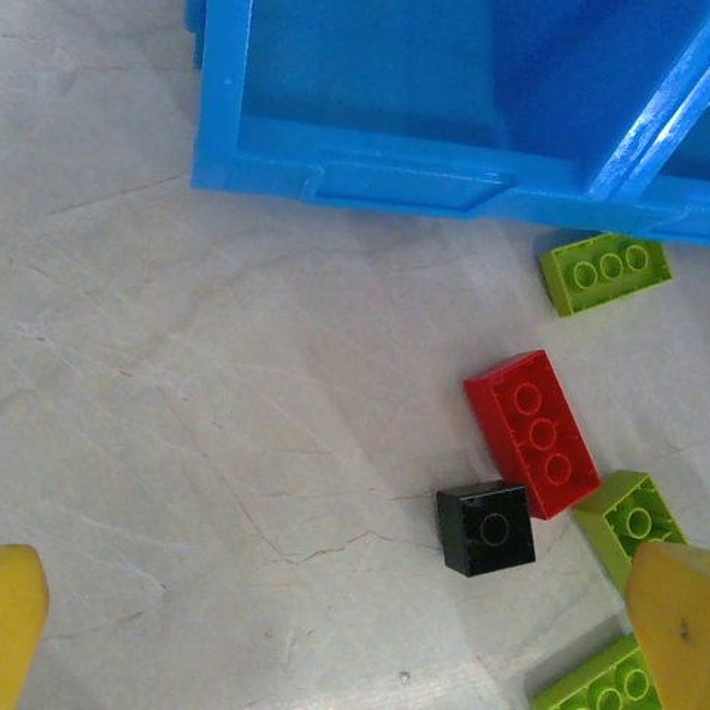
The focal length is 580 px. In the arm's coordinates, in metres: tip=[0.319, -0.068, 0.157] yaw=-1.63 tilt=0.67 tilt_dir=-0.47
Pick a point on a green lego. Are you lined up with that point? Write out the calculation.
Green lego: pixel (613, 681)
Spot straight below the gripper: (225, 500)
Error right in the picture ≈ 0.166 m
Error up in the picture ≈ -0.082 m
Picture right, in the arm's axes = (cos(yaw), sin(yaw)) = (cos(-1.63), sin(-1.63)) = (-0.059, -0.998)
Picture up, in the arm's axes = (-sin(yaw), cos(yaw)) = (0.998, -0.059)
Move = error right × picture right + error up × picture up = 0.166 × (-0.059, -0.998) + (-0.082) × (0.998, -0.059) = (-0.092, -0.161) m
New position = tip + move = (0.319, -0.068) + (-0.092, -0.161) = (0.227, -0.229) m
Distance to move = √((-0.092)² + (-0.161)²) = 0.185 m
Lined up (within 0.02 m)? 0.185 ≥ 0.02, so no
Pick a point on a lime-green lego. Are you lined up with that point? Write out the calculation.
Lime-green lego: pixel (599, 269)
Spot straight below the gripper: (225, 500)
Error right in the picture ≈ 0.168 m
Error up in the picture ≈ 0.099 m
Picture right, in the arm's axes = (cos(yaw), sin(yaw)) = (cos(-1.63), sin(-1.63)) = (-0.059, -0.998)
Picture up, in the arm's axes = (-sin(yaw), cos(yaw)) = (0.998, -0.059)
Move = error right × picture right + error up × picture up = 0.168 × (-0.059, -0.998) + 0.099 × (0.998, -0.059) = (0.089, -0.174) m
New position = tip + move = (0.319, -0.068) + (0.089, -0.174) = (0.408, -0.242) m
Distance to move = √(0.089² + (-0.174)²) = 0.195 m
Lined up (within 0.02 m)? 0.195 ≥ 0.02, so no
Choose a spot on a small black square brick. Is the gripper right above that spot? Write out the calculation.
Small black square brick: pixel (484, 524)
Spot straight below the gripper: (225, 500)
Error right in the picture ≈ 0.099 m
Error up in the picture ≈ -0.011 m
Picture right, in the arm's axes = (cos(yaw), sin(yaw)) = (cos(-1.63), sin(-1.63)) = (-0.059, -0.998)
Picture up, in the arm's axes = (-sin(yaw), cos(yaw)) = (0.998, -0.059)
Move = error right × picture right + error up × picture up = 0.099 × (-0.059, -0.998) + (-0.011) × (0.998, -0.059) = (-0.017, -0.098) m
New position = tip + move = (0.319, -0.068) + (-0.017, -0.098) = (0.302, -0.166) m
Distance to move = √((-0.017)² + (-0.098)²) = 0.099 m
Lined up (within 0.02 m)? 0.099 ≥ 0.02, so no
